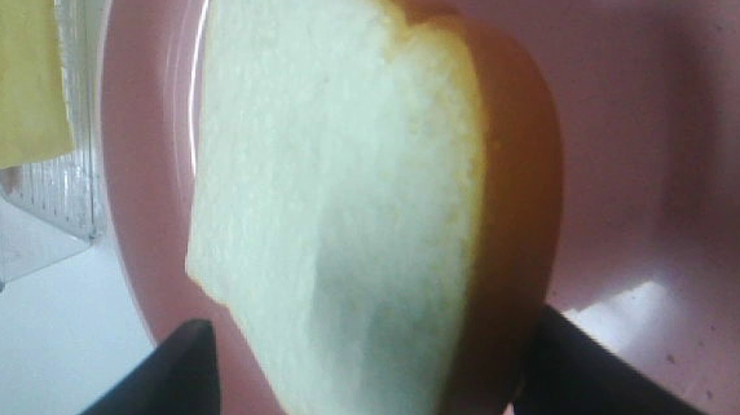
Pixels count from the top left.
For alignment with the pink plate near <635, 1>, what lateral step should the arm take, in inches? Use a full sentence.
The lateral offset of the pink plate near <635, 1> from the gripper fingertips is 2.3 inches to the right.
